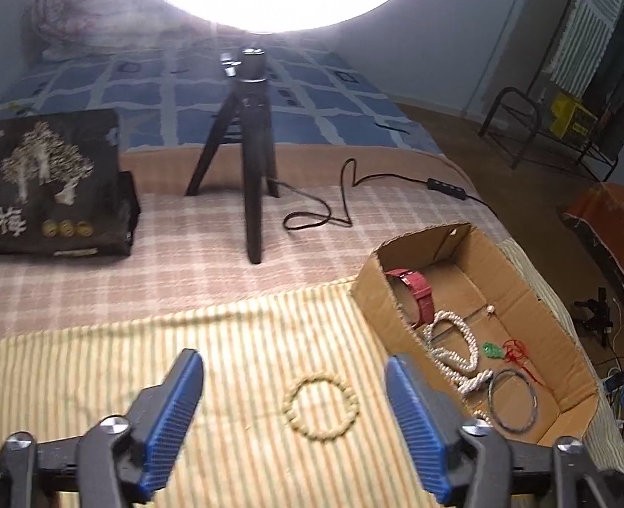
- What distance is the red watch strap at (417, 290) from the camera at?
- Around 11.1 in.
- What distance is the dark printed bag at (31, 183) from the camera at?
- Around 9.0 in.
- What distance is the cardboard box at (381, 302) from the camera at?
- Around 11.4 in.
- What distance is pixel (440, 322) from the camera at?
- Around 13.2 in.
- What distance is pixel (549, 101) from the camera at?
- Around 67.6 in.
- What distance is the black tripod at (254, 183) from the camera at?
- Around 12.6 in.
